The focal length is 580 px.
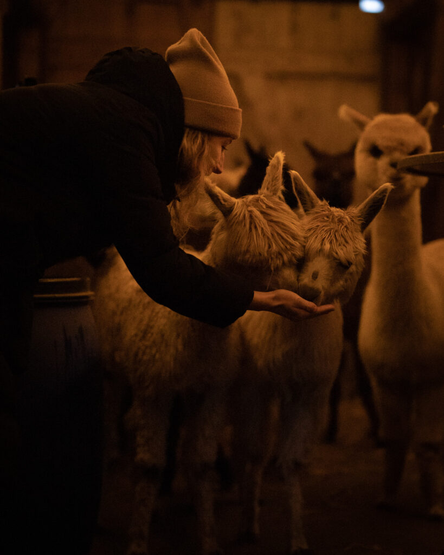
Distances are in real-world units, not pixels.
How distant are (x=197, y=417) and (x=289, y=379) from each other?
37cm

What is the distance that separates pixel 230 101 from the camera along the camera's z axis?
5.24 ft

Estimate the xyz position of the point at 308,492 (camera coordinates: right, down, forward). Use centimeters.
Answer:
(44, 110, 298)

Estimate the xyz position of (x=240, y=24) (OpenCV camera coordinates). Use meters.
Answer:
(0.17, -2.37, 5.44)

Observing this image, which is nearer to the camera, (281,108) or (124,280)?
(124,280)

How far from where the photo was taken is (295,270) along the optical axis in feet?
6.14

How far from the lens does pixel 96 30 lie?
12.0ft

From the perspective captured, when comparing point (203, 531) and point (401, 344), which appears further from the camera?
point (401, 344)

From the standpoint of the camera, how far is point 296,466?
217 centimetres

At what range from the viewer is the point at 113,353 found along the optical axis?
229 centimetres

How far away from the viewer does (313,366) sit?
2.11m

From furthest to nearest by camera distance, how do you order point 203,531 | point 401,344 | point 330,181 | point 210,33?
point 210,33 → point 330,181 → point 401,344 → point 203,531

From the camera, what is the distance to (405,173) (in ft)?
7.97

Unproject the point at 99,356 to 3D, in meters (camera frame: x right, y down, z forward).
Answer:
(-0.39, 0.25, 1.85)

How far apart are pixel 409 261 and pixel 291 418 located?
884 millimetres

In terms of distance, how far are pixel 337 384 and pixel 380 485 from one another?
82 centimetres

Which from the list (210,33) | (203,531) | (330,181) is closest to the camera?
(203,531)

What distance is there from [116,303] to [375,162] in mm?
1325

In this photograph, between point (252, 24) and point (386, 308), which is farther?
point (252, 24)

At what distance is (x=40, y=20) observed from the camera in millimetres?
3826

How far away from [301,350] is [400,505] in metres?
1.24

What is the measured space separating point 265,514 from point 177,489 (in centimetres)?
62

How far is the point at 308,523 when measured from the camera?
100 inches
